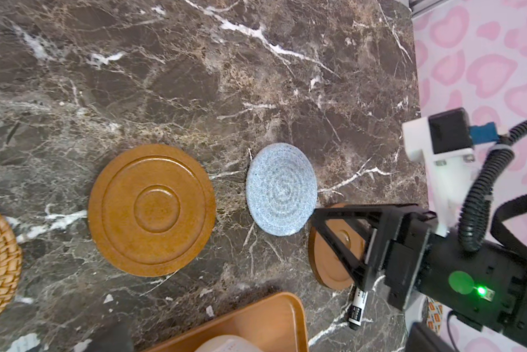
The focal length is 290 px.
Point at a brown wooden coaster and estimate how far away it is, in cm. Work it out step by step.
Location: (150, 208)
Edges: (88, 210), (215, 210)
Size in pixels = 215 - 88 = 127 px
Physical size: about 10.6 cm
Depth = focal length * physical size / size in pixels = 290 * 10.6 / 127 = 24.2 cm
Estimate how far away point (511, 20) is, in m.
0.503
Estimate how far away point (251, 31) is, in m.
0.337
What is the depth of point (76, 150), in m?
0.230
